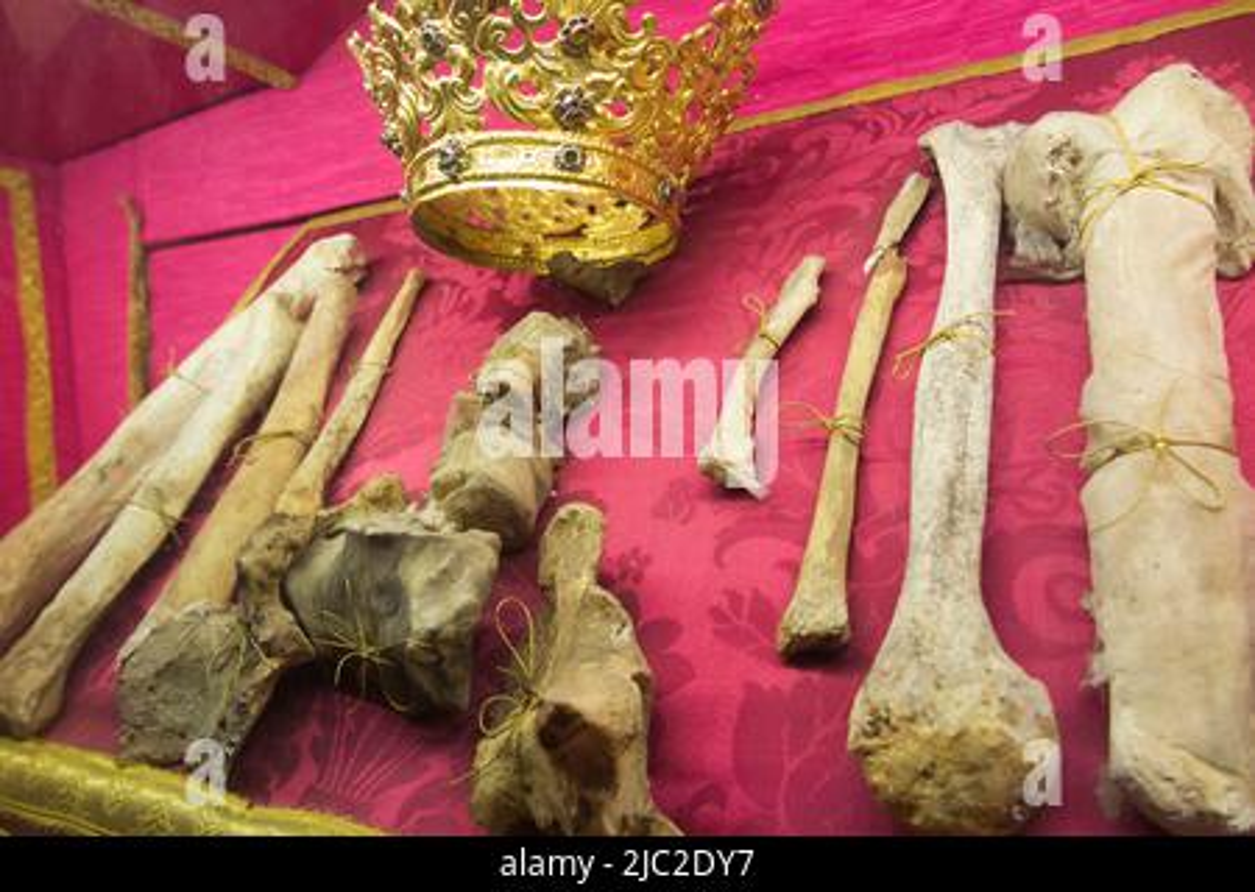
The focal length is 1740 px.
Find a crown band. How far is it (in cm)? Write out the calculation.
Location: (539, 202)
Edges: (405, 190), (679, 213)
Apparent size = sqrt((679 - 405)^2 + (213 - 190)^2) = 275 px
Physical size: about 15.6 cm
Distance = focal length * physical size / apparent size = 1740 * 15.6 / 275 = 98.7 cm
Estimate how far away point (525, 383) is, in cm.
91.2
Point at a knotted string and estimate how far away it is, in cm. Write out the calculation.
Location: (1144, 447)
Edges: (1050, 436), (1222, 491)
Apparent size = sqrt((1222 - 1050)^2 + (491 - 436)^2) = 181 px
Physical size: about 7.7 cm
Distance = focal length * physical size / apparent size = 1740 * 7.7 / 181 = 74.0 cm
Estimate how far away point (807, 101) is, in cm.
102.2
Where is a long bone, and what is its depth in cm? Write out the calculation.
Location: (941, 620)
Edges: (946, 832), (963, 124)
Apparent size = sqrt((963 - 946)^2 + (832 - 124)^2) = 708 px
Physical size: about 29.0 cm
Distance = focal length * physical size / apparent size = 1740 * 29.0 / 708 = 71.3 cm
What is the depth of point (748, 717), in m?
0.772
